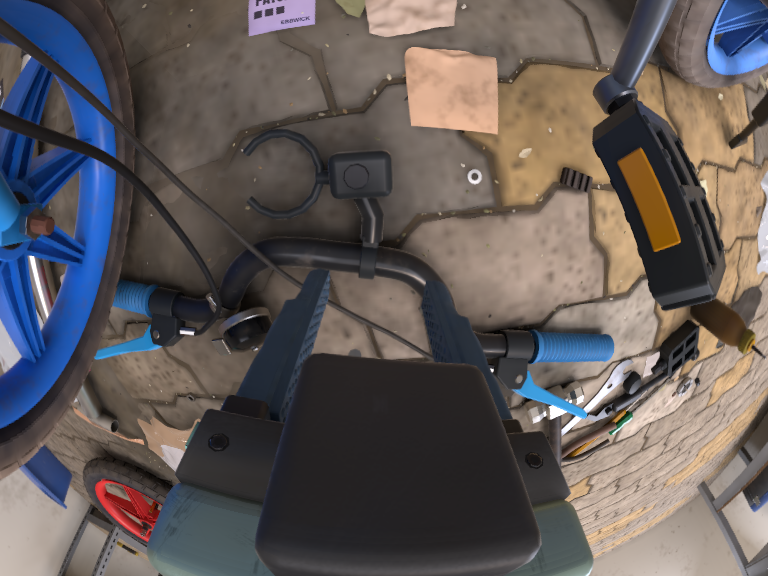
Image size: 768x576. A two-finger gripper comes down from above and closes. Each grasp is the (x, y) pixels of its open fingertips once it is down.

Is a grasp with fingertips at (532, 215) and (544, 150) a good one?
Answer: No

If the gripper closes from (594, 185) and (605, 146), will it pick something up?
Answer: No

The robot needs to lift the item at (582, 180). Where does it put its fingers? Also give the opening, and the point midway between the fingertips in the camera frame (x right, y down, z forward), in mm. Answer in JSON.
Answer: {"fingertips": [[568, 200], [578, 158]], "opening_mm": 36, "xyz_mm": [154, -88, 205]}

